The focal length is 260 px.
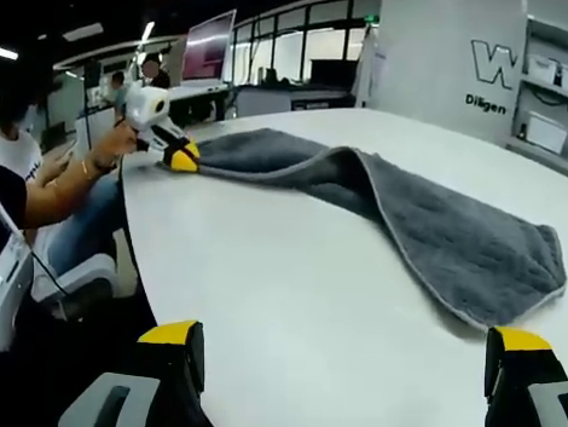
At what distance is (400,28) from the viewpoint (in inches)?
82.86

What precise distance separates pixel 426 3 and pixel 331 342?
3225 mm

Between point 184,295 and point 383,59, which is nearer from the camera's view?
point 184,295

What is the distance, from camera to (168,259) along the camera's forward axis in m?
0.242

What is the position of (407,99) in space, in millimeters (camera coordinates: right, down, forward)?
(1328, -1292, 2410)

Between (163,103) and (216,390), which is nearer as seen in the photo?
(216,390)

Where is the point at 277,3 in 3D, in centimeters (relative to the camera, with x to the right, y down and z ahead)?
(-41.7, -426.5, 394.7)

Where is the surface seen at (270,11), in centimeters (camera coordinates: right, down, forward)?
(-56.1, -422.4, 418.7)

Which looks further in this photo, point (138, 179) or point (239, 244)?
point (138, 179)

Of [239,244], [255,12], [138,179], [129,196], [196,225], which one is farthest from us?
[255,12]

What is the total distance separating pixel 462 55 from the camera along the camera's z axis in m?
1.781

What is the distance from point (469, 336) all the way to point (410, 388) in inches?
2.75

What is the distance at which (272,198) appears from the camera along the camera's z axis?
1.145ft

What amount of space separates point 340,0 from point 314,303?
4.775m

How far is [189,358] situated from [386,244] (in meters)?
0.226

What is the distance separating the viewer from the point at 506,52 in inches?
54.63

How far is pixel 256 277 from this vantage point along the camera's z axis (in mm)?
222

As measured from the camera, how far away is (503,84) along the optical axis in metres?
1.560

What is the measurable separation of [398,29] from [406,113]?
1036 millimetres

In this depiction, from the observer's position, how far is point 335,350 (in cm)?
15.5

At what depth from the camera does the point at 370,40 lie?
87.69 inches

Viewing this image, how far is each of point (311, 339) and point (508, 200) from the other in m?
0.445

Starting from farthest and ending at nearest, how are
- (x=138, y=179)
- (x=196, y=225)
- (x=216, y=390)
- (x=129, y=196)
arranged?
(x=138, y=179), (x=129, y=196), (x=196, y=225), (x=216, y=390)
